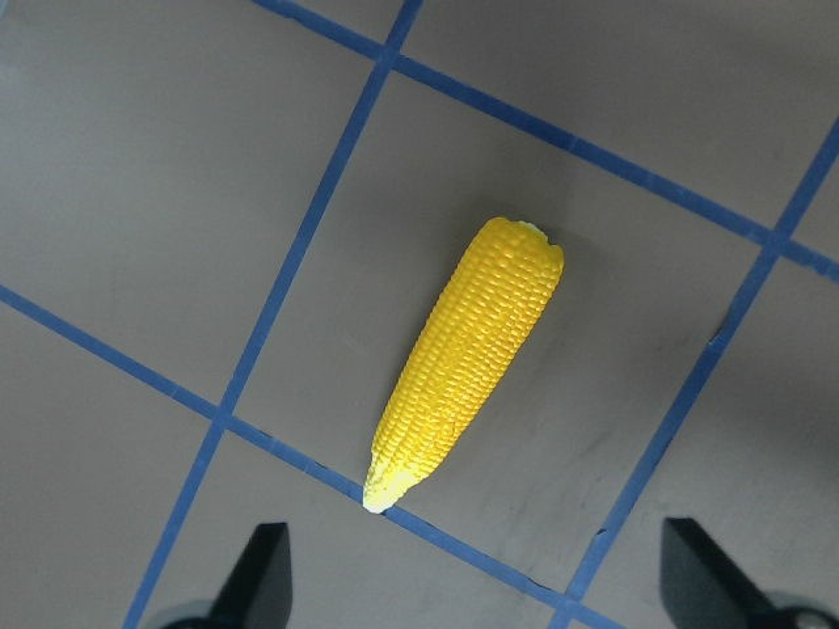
<question>Please give the horizontal and the vertical move that line up the jaws with the corn at pixel 500,288. Tell me briefly.</question>
<answer>Go 1.0 inches to the right and 2.2 inches up.</answer>
<question>How far ahead, along the approach direction, is the corn at pixel 500,288 from the gripper fingers? Tell me briefly.</question>
<answer>I'd say 5.9 inches.</answer>
